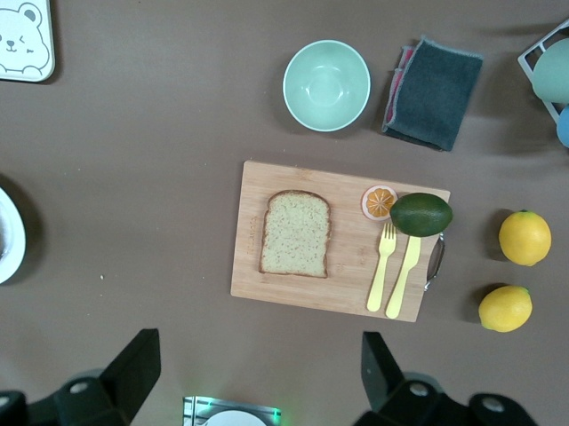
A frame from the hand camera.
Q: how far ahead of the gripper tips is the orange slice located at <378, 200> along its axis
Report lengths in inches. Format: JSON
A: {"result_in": 15.2}
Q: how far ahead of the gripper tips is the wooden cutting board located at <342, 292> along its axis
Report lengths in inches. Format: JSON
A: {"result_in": 16.4}
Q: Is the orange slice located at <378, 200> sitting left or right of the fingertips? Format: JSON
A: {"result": "right"}
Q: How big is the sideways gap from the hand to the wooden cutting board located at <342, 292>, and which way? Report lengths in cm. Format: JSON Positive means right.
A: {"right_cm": 11.1}
